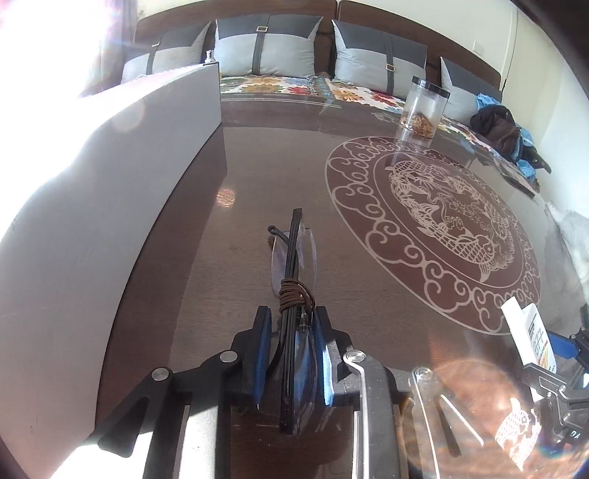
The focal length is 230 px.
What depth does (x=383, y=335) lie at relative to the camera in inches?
5.02

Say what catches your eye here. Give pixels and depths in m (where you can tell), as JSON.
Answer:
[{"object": "table", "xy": [257, 184], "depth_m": 0.204}, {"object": "folded glasses", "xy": [292, 279]}, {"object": "grey panel", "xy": [110, 165], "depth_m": 0.097}]

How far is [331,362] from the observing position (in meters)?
0.078

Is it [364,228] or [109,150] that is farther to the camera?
[364,228]

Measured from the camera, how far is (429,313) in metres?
0.137

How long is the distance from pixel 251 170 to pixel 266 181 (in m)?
0.026

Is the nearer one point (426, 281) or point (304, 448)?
point (304, 448)

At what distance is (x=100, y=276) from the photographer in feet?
0.333

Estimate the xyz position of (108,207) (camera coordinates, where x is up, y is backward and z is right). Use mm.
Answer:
(29, -104, -109)

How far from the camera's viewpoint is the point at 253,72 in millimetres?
831

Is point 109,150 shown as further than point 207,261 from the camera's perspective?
No

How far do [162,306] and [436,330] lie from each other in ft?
0.611

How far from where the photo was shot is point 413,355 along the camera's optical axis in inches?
4.69

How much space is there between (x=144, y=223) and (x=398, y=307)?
19.7cm

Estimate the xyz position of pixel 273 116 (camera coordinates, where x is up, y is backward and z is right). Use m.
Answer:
(0.224, -0.317, -0.025)

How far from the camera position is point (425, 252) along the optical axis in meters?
0.170

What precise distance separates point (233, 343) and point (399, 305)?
11.2 centimetres

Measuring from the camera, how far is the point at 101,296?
102 millimetres
